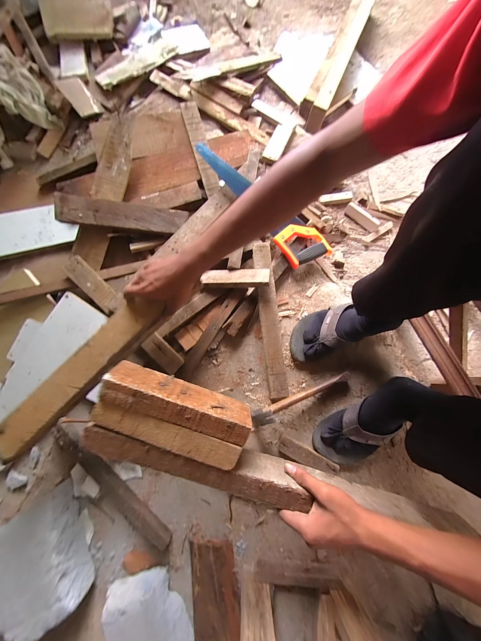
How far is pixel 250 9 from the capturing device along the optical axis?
0.861 metres

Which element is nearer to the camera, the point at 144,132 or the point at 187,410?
the point at 187,410

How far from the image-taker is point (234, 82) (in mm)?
705

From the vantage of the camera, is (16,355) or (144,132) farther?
(144,132)

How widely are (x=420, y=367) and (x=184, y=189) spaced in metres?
0.805

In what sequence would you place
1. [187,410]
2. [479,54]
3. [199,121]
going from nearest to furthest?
1. [479,54]
2. [187,410]
3. [199,121]

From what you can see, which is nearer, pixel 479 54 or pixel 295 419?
pixel 479 54

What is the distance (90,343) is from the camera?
15.77 inches

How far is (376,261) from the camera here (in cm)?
64.4

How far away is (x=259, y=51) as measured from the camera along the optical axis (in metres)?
0.799

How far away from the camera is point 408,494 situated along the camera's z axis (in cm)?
47.8

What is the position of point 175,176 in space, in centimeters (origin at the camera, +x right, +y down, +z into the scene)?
(-18.3, -40.8, 61.5)

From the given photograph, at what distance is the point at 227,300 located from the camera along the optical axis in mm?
545

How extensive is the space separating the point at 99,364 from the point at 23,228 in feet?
1.636

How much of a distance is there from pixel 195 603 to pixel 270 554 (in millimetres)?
168

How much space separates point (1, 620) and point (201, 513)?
37.3 centimetres

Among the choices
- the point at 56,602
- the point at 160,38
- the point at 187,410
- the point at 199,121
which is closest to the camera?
the point at 187,410

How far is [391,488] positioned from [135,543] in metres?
0.574

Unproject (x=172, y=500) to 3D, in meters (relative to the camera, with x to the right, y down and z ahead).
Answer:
(-0.154, 0.409, 0.492)

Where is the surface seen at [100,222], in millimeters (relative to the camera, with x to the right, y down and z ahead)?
(-350, -245, 542)

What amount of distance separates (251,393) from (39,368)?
1.624ft

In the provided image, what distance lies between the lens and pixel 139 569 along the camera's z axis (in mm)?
455

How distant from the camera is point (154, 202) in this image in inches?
23.12
